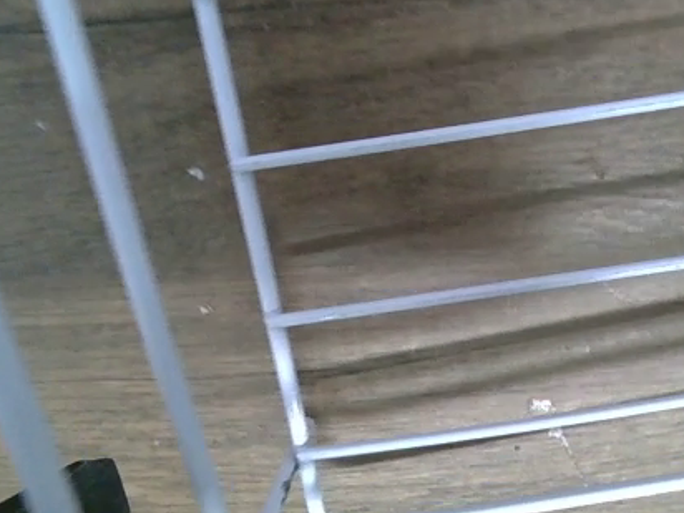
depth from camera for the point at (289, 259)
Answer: It's about 14.0 cm away.
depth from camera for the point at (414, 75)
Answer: It's about 12.8 cm away.
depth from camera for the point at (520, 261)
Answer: It's about 13.8 cm away.
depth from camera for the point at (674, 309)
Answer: It's about 14.0 cm away.
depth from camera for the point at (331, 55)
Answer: It's about 12.8 cm away.
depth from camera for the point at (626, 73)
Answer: It's about 12.6 cm away.
